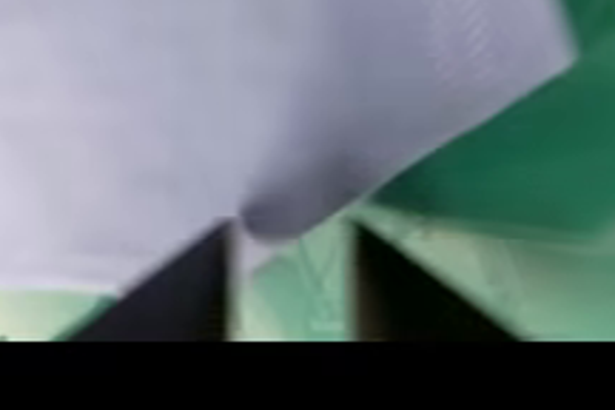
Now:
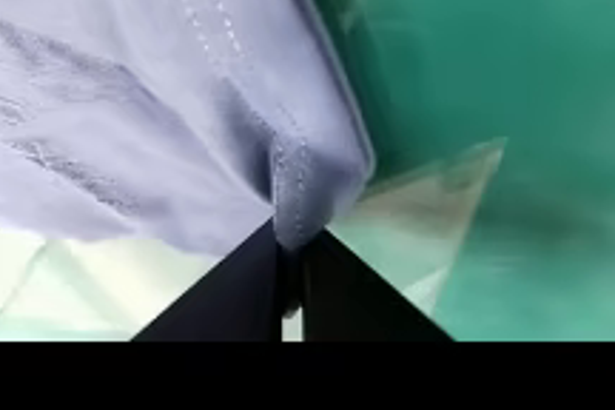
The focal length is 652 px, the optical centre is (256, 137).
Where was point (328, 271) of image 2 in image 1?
on the gripper
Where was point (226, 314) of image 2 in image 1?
on the gripper
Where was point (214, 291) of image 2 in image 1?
on the gripper
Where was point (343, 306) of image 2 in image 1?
on the gripper
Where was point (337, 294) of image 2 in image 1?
on the gripper
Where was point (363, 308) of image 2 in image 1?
on the gripper
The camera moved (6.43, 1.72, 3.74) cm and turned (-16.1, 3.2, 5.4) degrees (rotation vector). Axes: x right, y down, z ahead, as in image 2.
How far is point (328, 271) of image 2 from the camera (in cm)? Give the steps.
Match in image 1: it moves with the camera, so can't triangulate
Depth ≈ 13.0 cm
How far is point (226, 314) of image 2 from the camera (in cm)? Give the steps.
Match in image 1: it moves with the camera, so can't triangulate
Depth ≈ 11.1 cm
